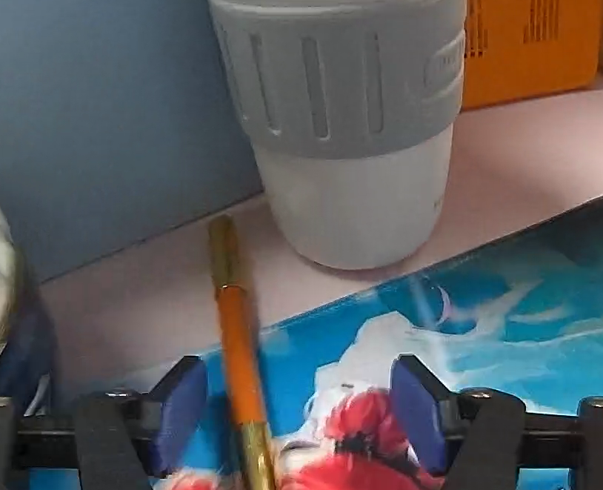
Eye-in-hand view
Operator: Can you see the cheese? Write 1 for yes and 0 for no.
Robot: 0
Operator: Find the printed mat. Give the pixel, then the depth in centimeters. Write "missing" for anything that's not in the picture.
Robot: (537, 330), 17.2 cm
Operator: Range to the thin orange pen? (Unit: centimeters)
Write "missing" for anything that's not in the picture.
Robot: 17.5 cm
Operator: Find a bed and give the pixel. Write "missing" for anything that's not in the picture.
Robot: missing
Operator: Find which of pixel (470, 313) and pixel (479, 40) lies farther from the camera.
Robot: pixel (479, 40)
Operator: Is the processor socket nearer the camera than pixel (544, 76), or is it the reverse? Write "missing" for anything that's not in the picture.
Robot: missing
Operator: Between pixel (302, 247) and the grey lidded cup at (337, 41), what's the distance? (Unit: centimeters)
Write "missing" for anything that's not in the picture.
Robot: 8.7 cm
